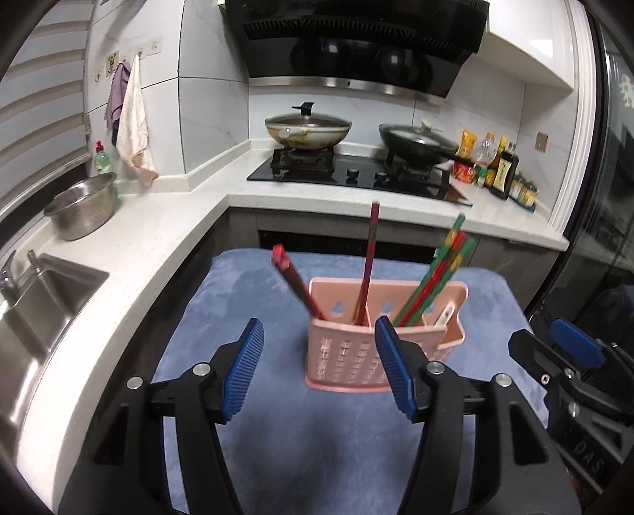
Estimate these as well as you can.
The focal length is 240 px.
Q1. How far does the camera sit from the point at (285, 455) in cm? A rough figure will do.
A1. 21 cm

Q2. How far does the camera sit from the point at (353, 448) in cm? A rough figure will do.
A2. 22 cm

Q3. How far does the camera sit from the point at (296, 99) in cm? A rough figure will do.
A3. 96 cm

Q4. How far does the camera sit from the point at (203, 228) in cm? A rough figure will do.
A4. 52 cm

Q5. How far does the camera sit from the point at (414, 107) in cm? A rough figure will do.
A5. 92 cm

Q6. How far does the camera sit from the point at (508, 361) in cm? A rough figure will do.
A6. 30 cm

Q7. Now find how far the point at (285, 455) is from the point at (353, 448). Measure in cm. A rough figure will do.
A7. 8 cm

